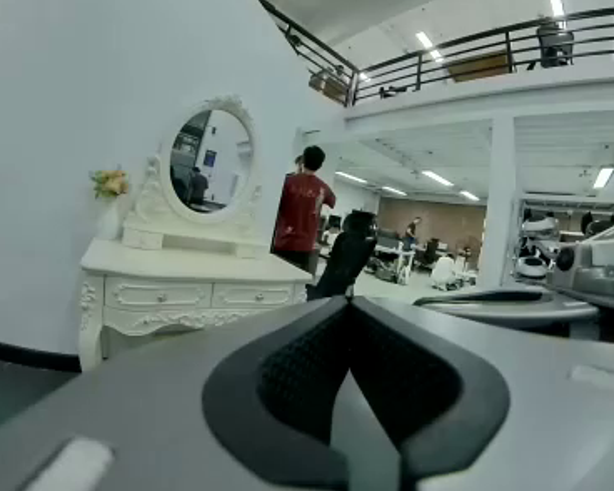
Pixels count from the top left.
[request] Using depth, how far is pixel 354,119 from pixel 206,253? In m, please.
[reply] Approximately 3.21 m
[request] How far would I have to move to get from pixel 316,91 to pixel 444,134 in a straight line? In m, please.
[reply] Approximately 1.98 m
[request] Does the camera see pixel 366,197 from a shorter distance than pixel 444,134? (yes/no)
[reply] No
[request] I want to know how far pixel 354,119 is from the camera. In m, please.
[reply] Approximately 3.51 m
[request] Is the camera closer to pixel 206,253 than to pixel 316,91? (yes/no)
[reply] Yes
